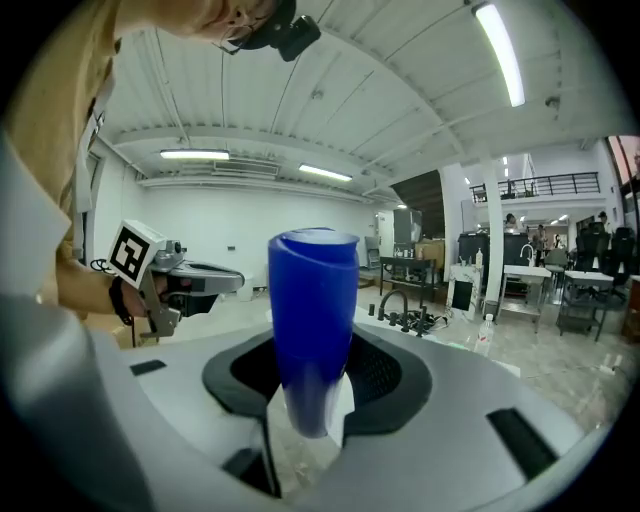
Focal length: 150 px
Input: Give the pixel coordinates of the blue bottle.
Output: (x=312, y=320)
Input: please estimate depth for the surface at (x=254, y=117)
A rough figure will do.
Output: That's 1.6 metres.
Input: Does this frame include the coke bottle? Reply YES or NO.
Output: NO
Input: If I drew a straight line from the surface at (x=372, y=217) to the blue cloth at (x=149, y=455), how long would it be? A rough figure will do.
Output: No blue cloth in view, so I can't say.
